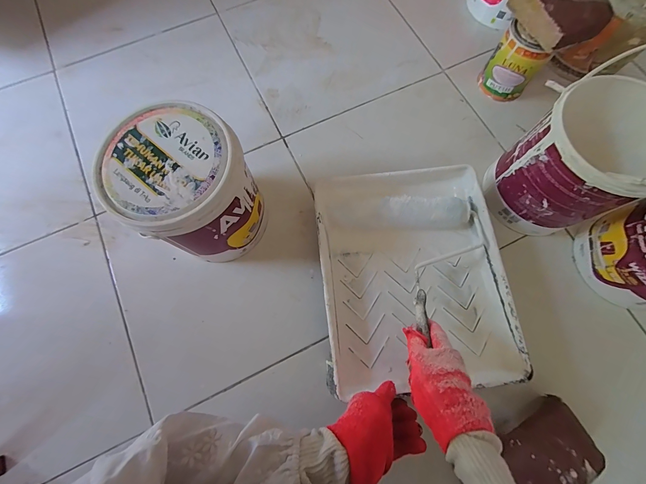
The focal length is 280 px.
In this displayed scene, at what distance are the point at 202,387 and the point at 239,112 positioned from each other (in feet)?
1.814

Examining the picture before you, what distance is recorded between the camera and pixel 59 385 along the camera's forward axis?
1.555 ft

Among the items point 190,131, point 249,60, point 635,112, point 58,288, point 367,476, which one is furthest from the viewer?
point 249,60

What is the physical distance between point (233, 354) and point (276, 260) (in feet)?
0.594

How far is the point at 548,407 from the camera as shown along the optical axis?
16.39 inches

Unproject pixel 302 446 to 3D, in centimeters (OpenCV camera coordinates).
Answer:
(-2.1, 21.2, 29.2)

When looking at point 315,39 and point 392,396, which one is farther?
point 315,39

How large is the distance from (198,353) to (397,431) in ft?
1.114

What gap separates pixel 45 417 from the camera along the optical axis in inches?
17.92

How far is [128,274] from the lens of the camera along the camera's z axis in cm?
51.8

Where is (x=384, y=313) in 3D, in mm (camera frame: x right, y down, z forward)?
(101, 117, 461)

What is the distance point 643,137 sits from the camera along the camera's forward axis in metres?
0.408

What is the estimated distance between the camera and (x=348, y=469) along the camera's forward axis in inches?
11.32

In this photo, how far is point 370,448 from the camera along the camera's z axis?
305 mm

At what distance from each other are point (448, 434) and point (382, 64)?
67.7 cm

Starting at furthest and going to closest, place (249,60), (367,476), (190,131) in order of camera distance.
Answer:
(249,60), (190,131), (367,476)

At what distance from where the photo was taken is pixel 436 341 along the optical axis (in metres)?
0.360

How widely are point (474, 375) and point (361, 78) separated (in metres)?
0.615

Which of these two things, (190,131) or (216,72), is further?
(216,72)

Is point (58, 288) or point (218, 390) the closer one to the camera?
point (218, 390)

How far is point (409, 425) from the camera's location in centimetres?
34.9

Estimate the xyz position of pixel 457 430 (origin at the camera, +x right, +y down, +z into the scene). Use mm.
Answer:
(135, 189, 281)

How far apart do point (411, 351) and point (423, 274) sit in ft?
0.522
